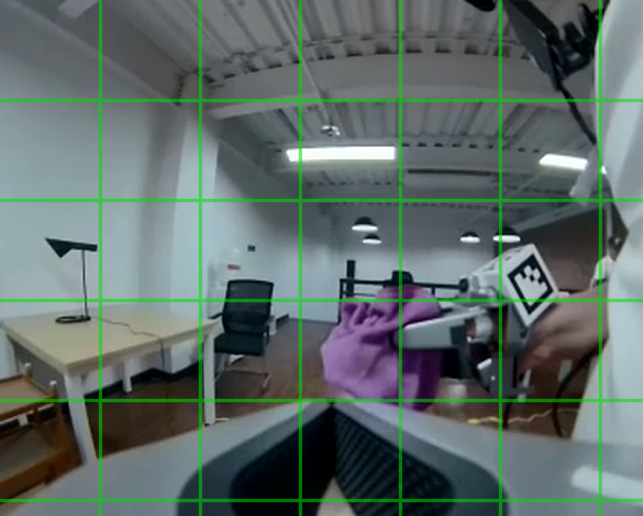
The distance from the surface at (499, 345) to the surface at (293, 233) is 4.8 metres.
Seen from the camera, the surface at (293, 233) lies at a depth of 4.9 metres.
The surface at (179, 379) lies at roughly 2.0 metres from the camera.
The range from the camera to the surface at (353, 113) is 2.9 metres.
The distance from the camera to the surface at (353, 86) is 1.9 metres.
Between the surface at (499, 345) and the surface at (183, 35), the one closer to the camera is the surface at (499, 345).
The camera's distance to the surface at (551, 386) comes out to 1.9 metres.
